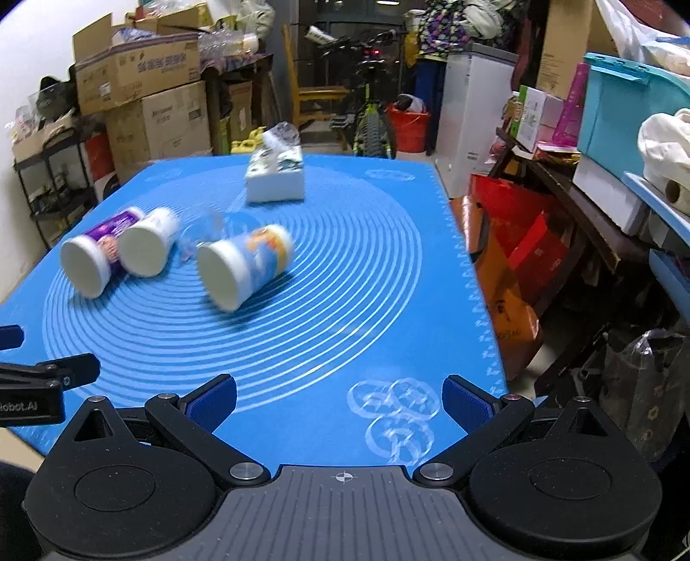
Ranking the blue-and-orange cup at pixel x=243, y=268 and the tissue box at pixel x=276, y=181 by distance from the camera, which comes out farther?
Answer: tissue box
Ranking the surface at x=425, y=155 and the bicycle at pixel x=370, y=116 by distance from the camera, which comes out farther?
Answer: surface at x=425, y=155
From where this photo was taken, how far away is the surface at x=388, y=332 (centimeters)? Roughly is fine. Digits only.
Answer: 29
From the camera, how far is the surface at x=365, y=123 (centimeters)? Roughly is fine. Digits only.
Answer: 82
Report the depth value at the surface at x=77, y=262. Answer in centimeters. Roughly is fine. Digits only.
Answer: 27
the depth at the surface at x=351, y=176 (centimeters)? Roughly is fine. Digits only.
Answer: 55
